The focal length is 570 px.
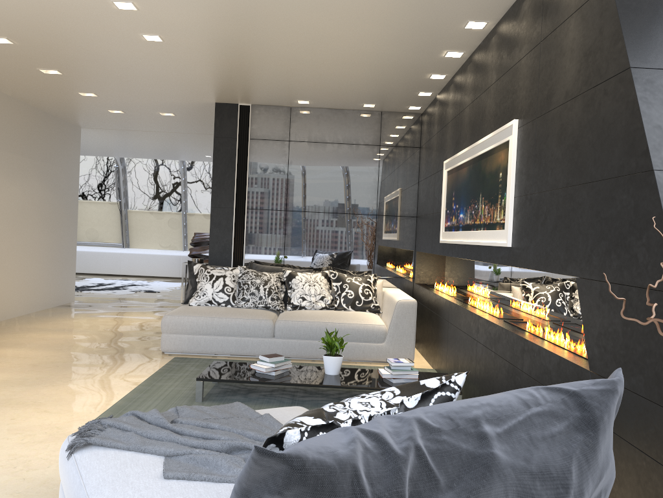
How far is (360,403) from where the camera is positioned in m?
1.45

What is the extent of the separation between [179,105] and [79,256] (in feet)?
28.8

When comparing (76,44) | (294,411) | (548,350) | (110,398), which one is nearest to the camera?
(294,411)

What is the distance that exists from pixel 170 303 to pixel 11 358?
4613 millimetres

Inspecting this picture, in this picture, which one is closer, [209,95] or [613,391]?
[613,391]

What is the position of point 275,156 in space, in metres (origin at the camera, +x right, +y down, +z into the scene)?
(-0.71, -1.16, 7.23)

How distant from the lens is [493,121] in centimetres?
415

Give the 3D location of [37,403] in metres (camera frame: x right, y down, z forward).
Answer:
(-2.11, 1.11, 4.11)

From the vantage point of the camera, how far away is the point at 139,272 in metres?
14.8

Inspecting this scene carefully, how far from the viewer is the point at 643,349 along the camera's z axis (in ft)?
6.96

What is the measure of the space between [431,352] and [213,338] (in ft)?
7.38

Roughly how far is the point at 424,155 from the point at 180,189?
9.40m

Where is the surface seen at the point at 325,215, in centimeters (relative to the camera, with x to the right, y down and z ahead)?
(-7, -42, 726)

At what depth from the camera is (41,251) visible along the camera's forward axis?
8426 mm

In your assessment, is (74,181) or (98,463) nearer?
(98,463)

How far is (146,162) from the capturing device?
1458 centimetres

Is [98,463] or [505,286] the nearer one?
[98,463]

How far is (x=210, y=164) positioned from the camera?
1458 cm

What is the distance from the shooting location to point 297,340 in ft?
19.3

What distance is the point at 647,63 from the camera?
91.3 inches

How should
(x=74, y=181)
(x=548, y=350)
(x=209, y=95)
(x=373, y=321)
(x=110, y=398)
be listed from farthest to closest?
(x=74, y=181), (x=209, y=95), (x=373, y=321), (x=110, y=398), (x=548, y=350)

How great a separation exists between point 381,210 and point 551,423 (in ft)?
19.9

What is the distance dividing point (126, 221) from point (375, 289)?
10.2 m
